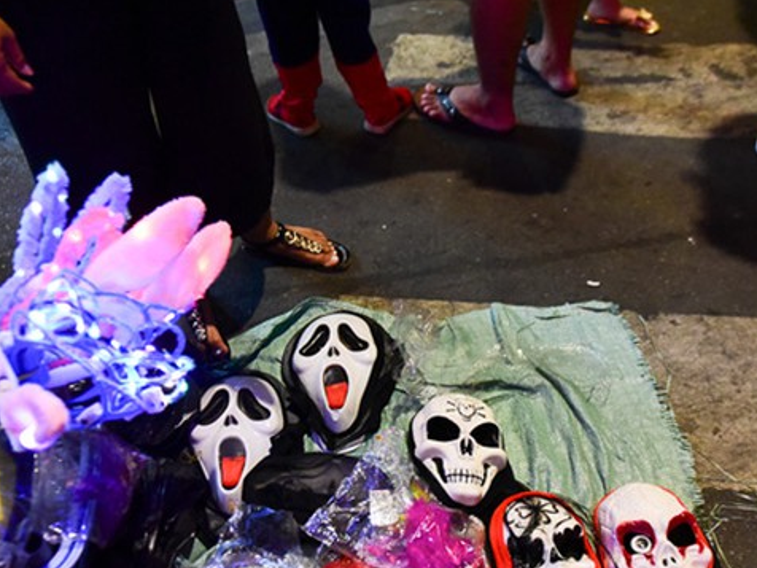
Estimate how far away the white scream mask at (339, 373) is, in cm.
156.8
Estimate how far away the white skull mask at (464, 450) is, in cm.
147.3
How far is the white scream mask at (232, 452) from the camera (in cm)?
148.5
